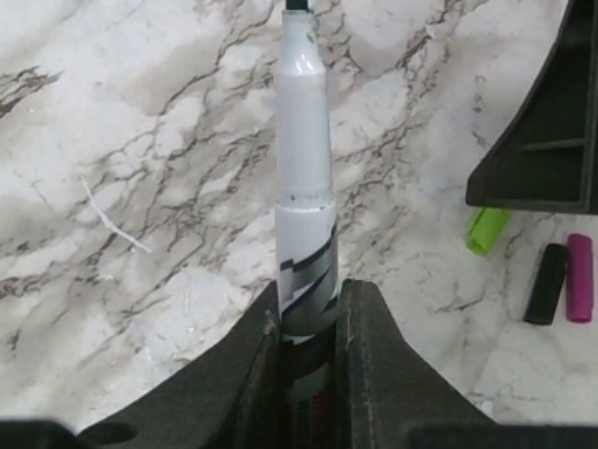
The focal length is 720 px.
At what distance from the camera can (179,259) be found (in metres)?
0.296

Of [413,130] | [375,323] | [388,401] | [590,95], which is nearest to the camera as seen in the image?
[388,401]

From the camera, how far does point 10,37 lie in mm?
313

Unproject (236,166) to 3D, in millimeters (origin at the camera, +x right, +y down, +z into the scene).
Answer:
(-27, -25, 317)

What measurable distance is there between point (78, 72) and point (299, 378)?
0.237 m

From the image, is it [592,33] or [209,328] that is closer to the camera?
[592,33]

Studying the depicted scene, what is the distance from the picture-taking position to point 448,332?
0.312 m

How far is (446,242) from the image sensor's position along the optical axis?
1.077ft

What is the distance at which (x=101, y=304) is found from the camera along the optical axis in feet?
0.926

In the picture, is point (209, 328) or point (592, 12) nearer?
point (592, 12)

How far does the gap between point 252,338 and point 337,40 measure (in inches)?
10.65

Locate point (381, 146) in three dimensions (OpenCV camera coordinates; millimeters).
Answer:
(40, -37, 339)

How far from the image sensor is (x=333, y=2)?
0.363m

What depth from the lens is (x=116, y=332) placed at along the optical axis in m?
0.280

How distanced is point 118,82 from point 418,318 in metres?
0.167

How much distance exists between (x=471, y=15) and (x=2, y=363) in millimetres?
284

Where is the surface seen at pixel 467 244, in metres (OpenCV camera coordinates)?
(0.079, 0.009, 0.329)

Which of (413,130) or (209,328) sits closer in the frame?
(209,328)

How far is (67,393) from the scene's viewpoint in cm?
26.8

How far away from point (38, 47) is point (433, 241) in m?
0.193

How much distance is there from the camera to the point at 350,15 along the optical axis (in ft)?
1.190

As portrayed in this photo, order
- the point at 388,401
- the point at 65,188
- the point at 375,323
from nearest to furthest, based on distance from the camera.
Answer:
the point at 388,401, the point at 375,323, the point at 65,188
